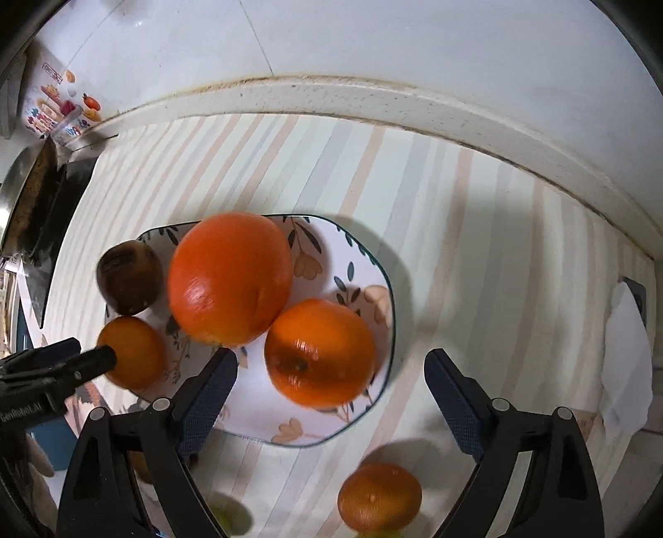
(1) Could you tell me how far apart the spot at pixel [177, 208] and the spot at pixel [424, 76] really are?
A. 39.2 cm
B. 27.2 cm
Solution: B
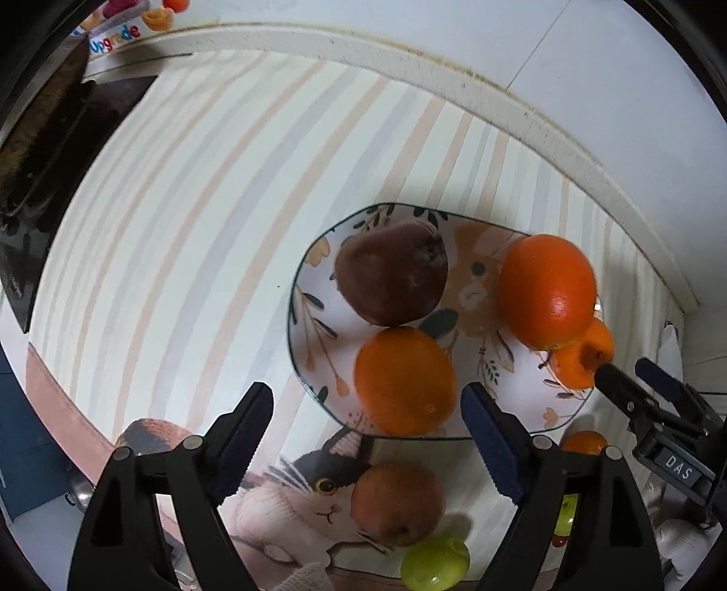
(2) Could you tell me how far apart the spot at pixel [493, 364] and the spot at pixel [460, 516] really are?
A. 7.3 cm
B. 14.3 cm
Solution: B
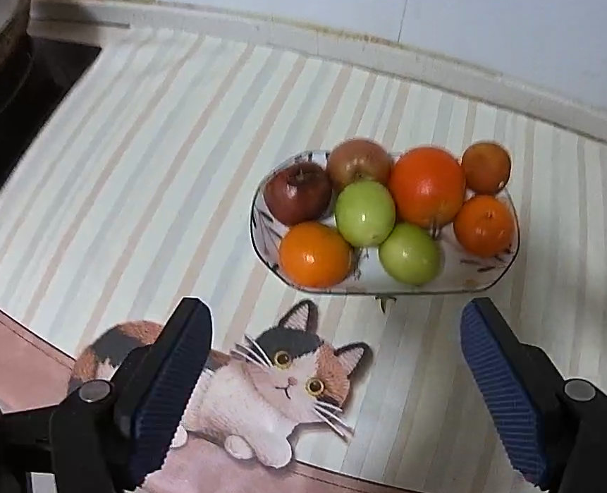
(3) Could you tell me how far apart the spot at pixel [584, 330] and the spot at pixel [1, 66] really are?
A. 76.3 cm
B. 143.7 cm
Solution: A
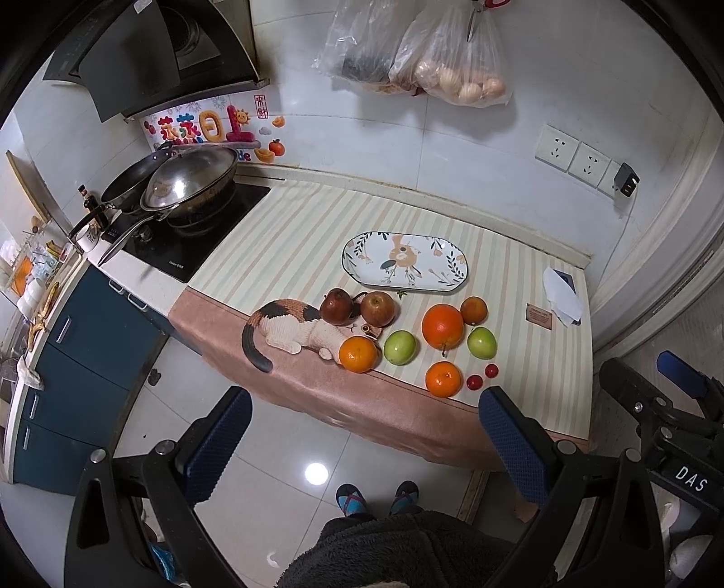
(4) Could you tell me how far apart the spot at pixel [481, 253] and the spot at pixel [258, 219] really are?
A. 99.4 cm
B. 35.8 cm
C. 21.5 cm
D. 59.6 cm
Solution: D
